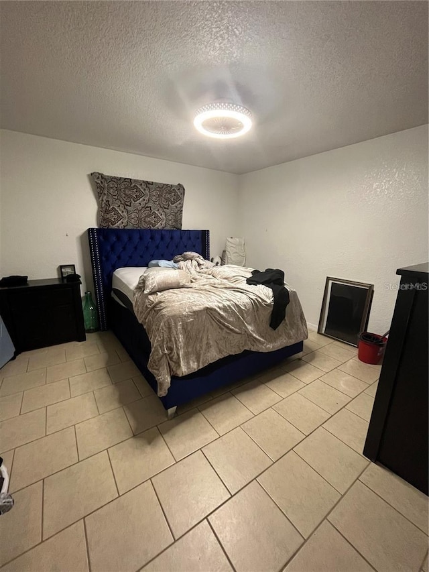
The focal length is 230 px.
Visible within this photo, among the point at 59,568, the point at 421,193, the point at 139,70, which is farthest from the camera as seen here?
the point at 421,193

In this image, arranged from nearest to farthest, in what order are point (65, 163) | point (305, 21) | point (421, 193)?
point (305, 21) < point (421, 193) < point (65, 163)

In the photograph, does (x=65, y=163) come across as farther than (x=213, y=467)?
Yes

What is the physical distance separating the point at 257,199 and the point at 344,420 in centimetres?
348

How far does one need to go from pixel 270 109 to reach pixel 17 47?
1798mm

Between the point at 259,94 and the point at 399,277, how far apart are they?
7.75ft

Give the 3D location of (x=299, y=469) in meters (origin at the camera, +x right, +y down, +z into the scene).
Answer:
(0.52, 1.14, 1.42)

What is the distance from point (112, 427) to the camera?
5.58 feet

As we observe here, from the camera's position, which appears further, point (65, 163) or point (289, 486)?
point (65, 163)

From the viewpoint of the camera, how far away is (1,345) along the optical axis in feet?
7.58

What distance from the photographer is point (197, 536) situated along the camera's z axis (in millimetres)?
1103

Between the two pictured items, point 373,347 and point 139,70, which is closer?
point 139,70

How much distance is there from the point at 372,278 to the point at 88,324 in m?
3.73

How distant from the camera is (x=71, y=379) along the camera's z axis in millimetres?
2219

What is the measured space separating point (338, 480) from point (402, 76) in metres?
2.64

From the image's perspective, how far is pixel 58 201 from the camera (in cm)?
292

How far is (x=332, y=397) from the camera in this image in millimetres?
2035

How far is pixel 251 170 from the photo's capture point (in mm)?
4098

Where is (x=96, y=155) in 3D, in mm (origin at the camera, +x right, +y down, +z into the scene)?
(-1569, -1724, 3049)

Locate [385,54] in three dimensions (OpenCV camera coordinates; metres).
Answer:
(1.03, -1.39, 1.38)

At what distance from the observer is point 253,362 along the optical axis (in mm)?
2207

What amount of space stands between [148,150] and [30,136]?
1.32m

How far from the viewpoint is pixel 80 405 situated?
6.24 feet
